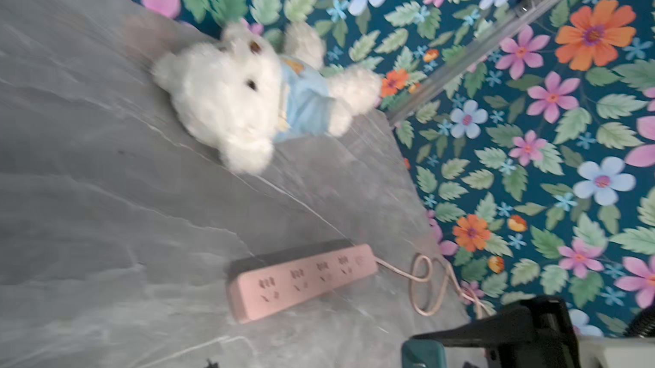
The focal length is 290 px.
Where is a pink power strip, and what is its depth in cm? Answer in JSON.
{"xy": [300, 284], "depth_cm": 32.6}
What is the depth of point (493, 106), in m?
0.683
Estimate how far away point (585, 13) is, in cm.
57.3
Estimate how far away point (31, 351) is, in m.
0.186
